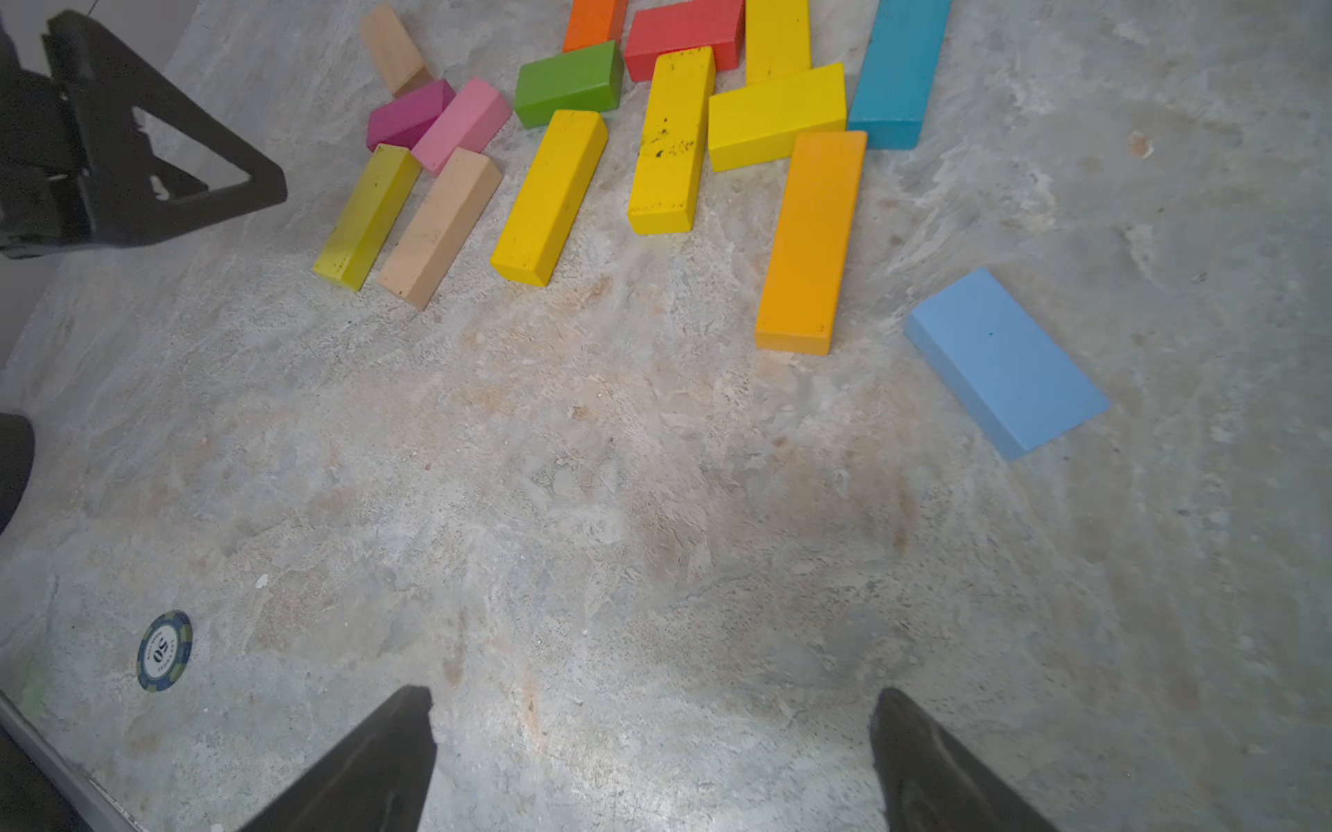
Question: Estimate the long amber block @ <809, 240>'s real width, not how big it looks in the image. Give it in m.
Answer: Around 0.029 m.

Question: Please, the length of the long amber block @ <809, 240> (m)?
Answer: Around 0.093 m.

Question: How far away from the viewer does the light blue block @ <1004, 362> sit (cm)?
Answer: Around 16.1 cm.

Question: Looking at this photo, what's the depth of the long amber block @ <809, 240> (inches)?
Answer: Around 7.7 in.

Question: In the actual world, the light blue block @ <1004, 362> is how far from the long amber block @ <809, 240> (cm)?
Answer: Around 8.3 cm.

